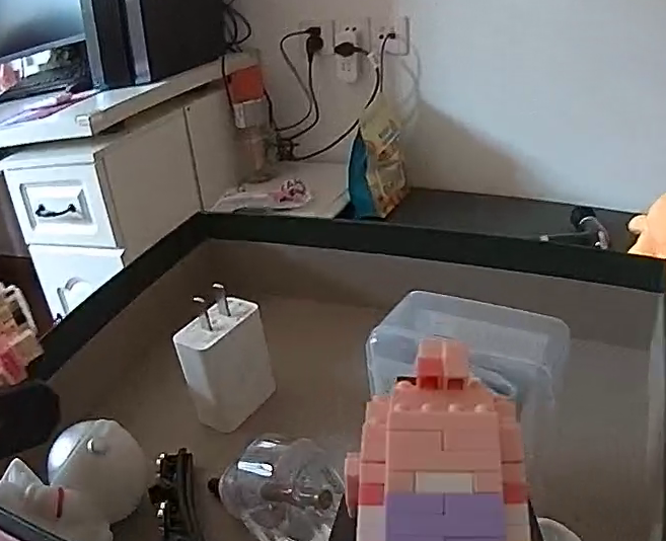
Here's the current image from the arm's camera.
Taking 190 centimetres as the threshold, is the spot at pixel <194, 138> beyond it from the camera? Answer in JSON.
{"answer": false}
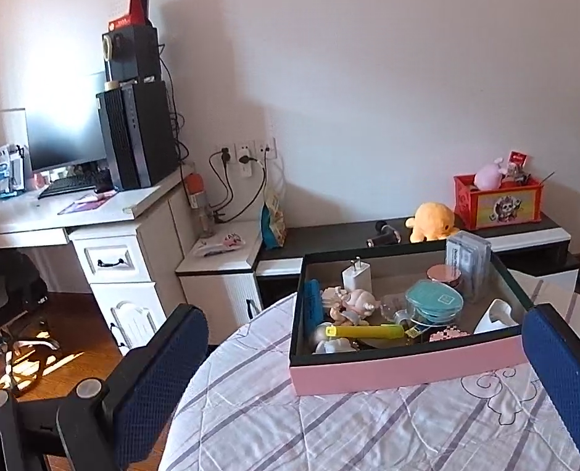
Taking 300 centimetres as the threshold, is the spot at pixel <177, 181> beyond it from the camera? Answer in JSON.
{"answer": false}
